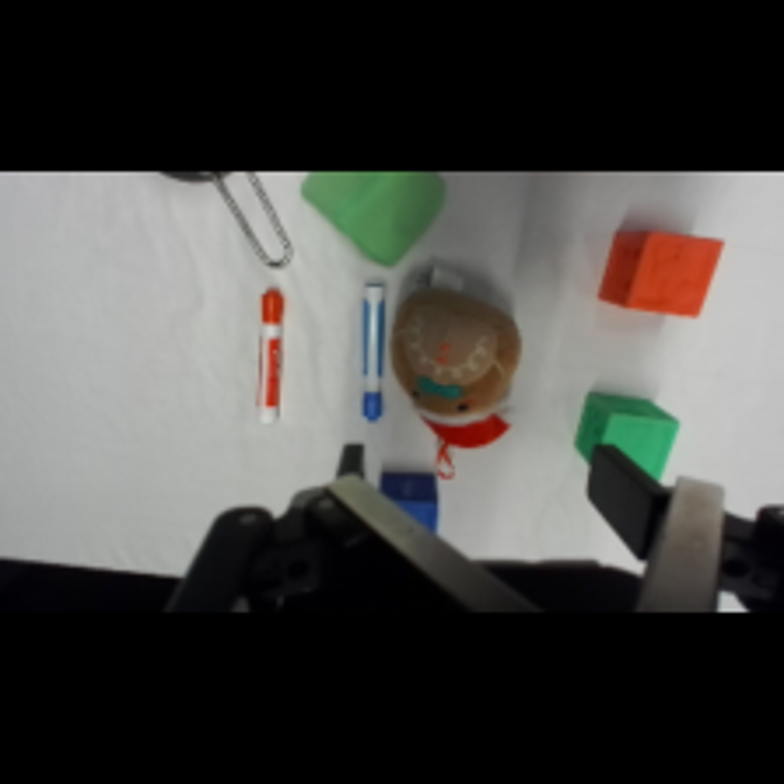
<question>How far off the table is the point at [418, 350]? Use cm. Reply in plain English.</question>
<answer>It's 7.1 cm up.</answer>
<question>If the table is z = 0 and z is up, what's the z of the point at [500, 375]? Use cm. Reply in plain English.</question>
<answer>It's 6.6 cm up.</answer>
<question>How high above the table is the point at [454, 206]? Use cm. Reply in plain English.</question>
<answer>Its height is 0.0 cm.</answer>
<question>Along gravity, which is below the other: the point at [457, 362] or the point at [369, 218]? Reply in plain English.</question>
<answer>The point at [369, 218] is lower.</answer>
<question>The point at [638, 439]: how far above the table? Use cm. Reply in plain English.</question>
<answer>It's 5.6 cm up.</answer>
